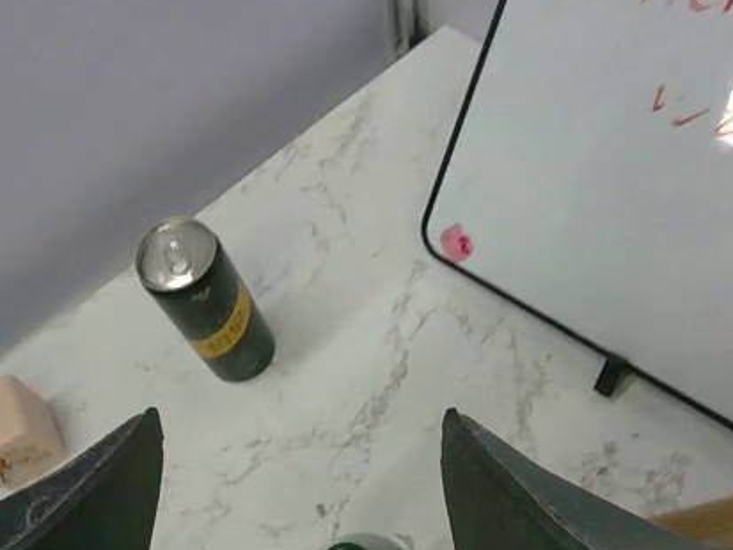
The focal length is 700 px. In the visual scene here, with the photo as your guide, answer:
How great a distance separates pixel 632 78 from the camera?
44.9 centimetres

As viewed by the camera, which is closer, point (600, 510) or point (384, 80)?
point (600, 510)

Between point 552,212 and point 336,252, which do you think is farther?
point 336,252

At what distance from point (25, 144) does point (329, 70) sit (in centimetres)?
32.2

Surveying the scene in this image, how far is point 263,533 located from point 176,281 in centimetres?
18.9

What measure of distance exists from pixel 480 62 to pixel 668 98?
0.424ft

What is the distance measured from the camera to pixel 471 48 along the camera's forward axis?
0.714 metres

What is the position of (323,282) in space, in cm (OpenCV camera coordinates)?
(-3.6, 0.7, 58.1)

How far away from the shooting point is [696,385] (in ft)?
1.510

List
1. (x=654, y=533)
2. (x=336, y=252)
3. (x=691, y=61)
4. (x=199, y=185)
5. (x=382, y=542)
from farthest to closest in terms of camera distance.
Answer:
(x=199, y=185)
(x=336, y=252)
(x=691, y=61)
(x=382, y=542)
(x=654, y=533)

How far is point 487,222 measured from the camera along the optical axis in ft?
1.736

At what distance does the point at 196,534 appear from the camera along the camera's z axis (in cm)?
47.3

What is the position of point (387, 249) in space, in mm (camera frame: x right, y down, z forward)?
(17, -21, 592)

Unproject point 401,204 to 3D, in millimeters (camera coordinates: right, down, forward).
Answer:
(30, -60, 617)

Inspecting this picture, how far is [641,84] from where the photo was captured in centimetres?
44.7

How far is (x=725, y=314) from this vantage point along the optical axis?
0.442m

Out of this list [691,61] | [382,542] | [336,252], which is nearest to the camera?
[382,542]

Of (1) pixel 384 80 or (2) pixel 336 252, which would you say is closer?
(2) pixel 336 252

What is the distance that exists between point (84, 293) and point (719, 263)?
1.778 feet

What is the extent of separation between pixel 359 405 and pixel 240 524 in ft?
0.400

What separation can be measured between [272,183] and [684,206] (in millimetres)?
352

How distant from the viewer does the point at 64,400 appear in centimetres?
54.7

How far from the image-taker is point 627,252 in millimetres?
471
